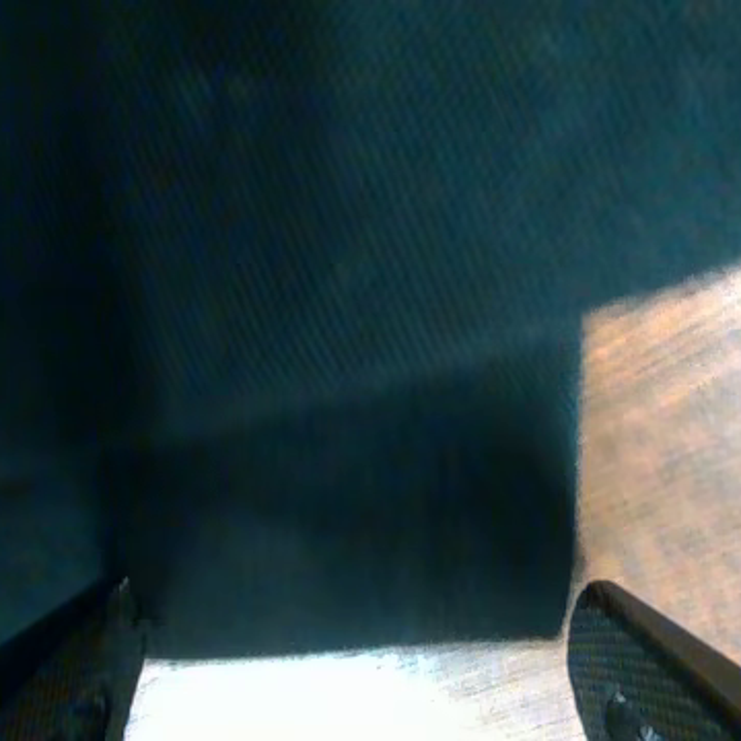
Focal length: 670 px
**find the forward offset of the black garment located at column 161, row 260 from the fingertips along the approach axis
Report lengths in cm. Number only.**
0.6

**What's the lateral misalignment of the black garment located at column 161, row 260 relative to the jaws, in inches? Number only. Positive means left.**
0.9

